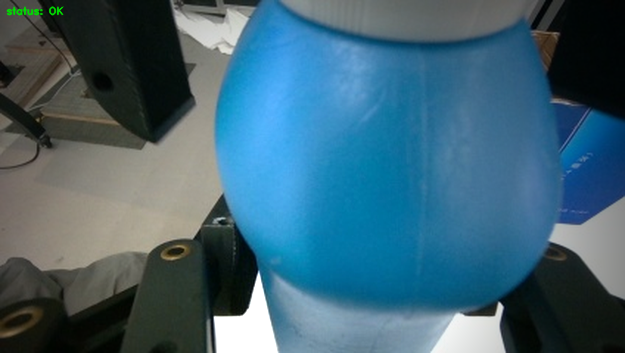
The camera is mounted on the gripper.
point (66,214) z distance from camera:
1111 mm
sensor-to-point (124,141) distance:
1319 mm
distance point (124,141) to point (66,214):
355 mm
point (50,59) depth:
1622 mm
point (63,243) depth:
1045 mm
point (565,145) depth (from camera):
259 mm
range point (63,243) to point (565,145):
1315 mm
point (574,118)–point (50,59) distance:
2136 mm
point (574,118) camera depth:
238 mm
